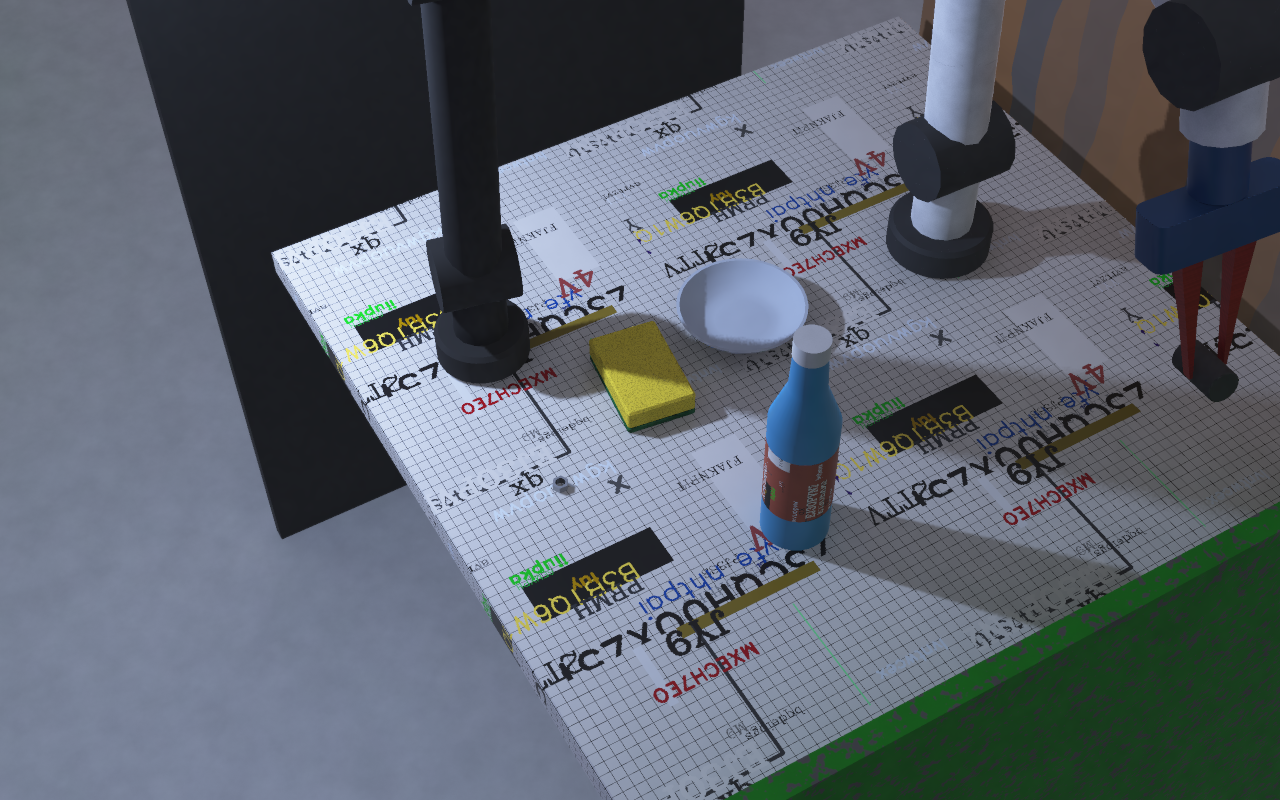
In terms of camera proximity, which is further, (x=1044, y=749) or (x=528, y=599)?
(x=528, y=599)

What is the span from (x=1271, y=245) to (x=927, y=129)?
0.351m

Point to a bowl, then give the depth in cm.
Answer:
(742, 305), 162.6 cm

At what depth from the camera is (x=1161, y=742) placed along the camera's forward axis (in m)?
1.413

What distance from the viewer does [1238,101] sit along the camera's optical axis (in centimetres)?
117.7

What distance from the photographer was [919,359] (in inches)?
62.34

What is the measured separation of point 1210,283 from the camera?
66.86 inches

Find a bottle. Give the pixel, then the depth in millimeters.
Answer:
(802, 447), 1337 millimeters

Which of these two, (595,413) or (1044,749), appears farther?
(595,413)

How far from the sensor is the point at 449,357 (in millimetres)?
1551

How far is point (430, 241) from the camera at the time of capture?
4.902ft

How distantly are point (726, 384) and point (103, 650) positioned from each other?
124.0 centimetres

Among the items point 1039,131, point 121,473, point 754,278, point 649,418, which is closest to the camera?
point 649,418

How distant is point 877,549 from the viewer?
1441 mm

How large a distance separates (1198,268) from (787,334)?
415mm

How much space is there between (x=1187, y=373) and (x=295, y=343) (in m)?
1.276

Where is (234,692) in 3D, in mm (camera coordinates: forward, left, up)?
(2354, 562, -406)

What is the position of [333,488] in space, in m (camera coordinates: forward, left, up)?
(2.508, 0.453, -0.131)

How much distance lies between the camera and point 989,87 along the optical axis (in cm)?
151.7
